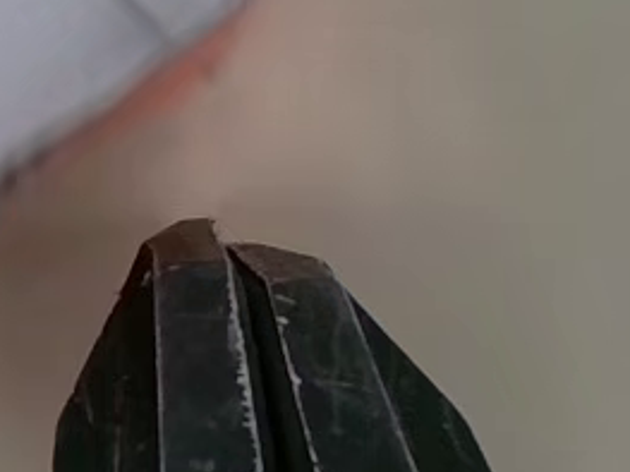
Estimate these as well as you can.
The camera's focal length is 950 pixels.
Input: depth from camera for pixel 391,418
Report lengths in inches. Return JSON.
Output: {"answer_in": 2.8}
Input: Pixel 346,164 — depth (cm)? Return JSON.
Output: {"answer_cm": 11.6}
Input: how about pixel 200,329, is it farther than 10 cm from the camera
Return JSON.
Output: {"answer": false}
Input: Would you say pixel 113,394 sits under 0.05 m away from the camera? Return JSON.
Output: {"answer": false}
